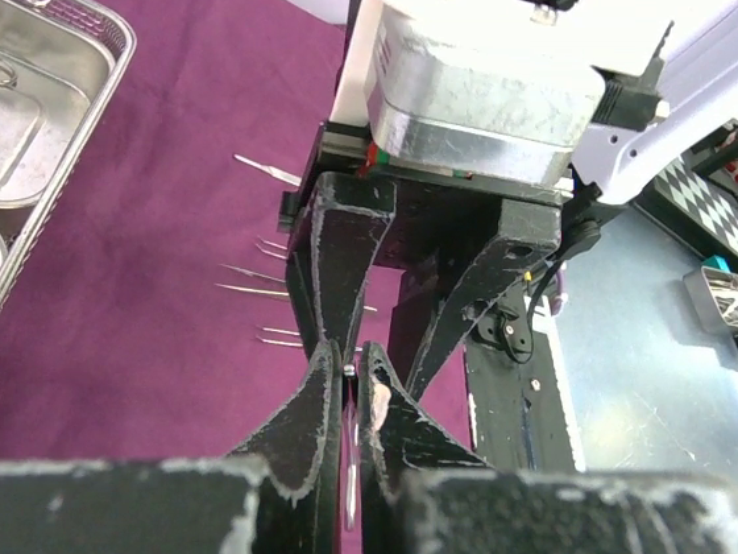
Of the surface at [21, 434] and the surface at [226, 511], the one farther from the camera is the surface at [21, 434].
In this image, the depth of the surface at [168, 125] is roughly 44.4 centimetres.
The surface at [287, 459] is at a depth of 7.6 centimetres.
